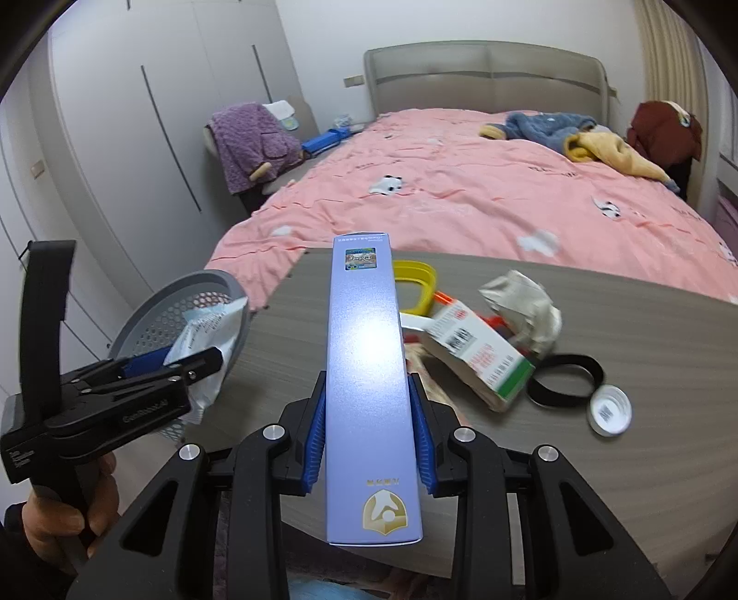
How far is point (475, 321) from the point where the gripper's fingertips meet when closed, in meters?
0.105

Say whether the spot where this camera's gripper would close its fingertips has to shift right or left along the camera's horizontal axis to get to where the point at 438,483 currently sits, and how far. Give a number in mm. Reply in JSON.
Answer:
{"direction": "right", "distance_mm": 17}

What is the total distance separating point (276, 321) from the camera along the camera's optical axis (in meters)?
0.305

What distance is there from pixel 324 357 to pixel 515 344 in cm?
16.6

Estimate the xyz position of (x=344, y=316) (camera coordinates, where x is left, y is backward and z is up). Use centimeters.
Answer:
(1.1, -12.3, -0.3)

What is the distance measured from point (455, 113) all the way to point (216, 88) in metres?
1.501

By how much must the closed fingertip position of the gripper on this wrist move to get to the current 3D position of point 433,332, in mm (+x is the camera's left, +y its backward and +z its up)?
(-44, -67, 20)

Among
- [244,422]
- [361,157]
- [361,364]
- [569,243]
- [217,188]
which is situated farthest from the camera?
[217,188]

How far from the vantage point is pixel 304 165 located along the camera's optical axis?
135.9cm

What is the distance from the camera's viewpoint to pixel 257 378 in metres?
0.255

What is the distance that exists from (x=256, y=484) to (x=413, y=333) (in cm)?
19.6

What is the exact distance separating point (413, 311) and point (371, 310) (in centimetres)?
14.5

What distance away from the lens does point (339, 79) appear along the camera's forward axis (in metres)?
1.818

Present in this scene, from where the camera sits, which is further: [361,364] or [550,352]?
[550,352]

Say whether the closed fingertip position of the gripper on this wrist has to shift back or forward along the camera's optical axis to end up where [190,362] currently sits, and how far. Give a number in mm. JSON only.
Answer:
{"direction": "forward", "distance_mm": 21}

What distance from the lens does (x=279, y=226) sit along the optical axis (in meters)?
0.654

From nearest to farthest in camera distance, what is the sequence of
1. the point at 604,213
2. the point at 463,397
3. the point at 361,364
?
the point at 361,364, the point at 463,397, the point at 604,213

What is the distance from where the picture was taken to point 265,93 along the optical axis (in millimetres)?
1565

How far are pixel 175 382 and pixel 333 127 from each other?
2.613 meters

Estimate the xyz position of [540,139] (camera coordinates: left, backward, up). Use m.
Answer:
(-0.663, -0.803, 0.659)

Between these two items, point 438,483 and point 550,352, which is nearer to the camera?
point 438,483

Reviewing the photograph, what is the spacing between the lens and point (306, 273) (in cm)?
35.4

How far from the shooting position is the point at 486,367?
0.178 metres

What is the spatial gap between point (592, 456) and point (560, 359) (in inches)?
3.32

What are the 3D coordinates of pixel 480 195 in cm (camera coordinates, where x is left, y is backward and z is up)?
(-23.7, -53.8, 24.3)

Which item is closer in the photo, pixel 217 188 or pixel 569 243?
pixel 569 243

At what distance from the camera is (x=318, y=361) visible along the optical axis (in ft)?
0.839
